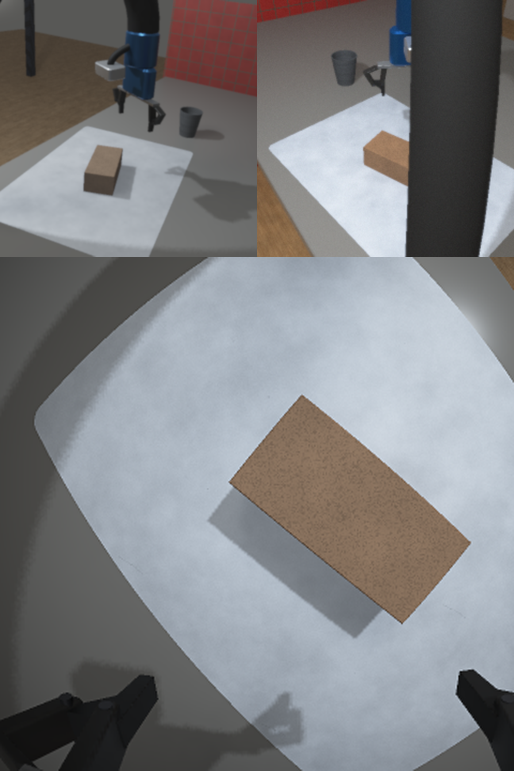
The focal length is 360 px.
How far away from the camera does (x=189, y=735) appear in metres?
0.28

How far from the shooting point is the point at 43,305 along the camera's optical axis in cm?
26.7

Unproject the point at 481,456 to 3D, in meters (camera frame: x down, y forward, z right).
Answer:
(-0.043, 0.224, 0.162)

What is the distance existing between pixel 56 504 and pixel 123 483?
0.07 metres

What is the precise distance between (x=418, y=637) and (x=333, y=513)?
131 mm

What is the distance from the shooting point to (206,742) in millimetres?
279

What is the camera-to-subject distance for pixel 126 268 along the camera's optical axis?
25.2 centimetres

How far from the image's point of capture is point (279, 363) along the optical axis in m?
0.24

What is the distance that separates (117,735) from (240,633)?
181mm

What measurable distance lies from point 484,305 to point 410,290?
0.209 feet

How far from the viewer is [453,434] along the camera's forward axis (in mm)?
226

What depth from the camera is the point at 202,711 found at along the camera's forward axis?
10.83 inches

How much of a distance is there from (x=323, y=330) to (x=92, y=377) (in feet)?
0.61

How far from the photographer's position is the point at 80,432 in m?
0.27

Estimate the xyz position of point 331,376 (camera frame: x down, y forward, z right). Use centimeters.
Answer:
(-9.7, 23.6, 5.0)

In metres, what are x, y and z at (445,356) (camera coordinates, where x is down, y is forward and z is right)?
(-0.117, 0.221, 0.135)

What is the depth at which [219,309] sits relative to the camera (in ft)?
0.80
